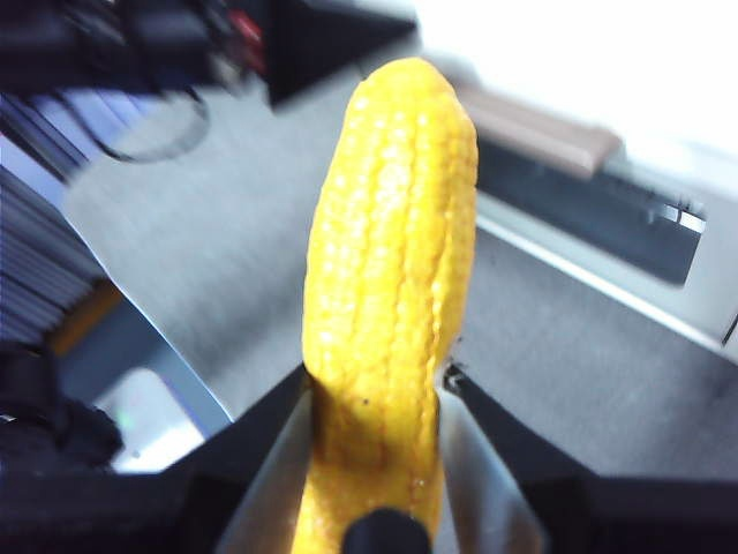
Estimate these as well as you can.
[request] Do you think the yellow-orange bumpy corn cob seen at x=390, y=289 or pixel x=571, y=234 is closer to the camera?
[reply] The yellow-orange bumpy corn cob seen at x=390, y=289.
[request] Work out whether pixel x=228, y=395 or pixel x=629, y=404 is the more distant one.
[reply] Pixel x=228, y=395.
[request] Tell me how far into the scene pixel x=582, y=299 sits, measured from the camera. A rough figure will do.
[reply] 423 millimetres.
